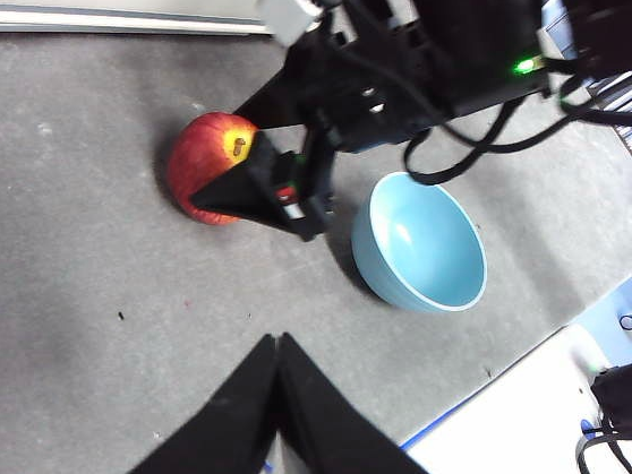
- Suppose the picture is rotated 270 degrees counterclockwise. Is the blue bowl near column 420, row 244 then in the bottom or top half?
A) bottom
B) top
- A
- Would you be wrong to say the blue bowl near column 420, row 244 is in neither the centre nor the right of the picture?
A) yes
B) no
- A
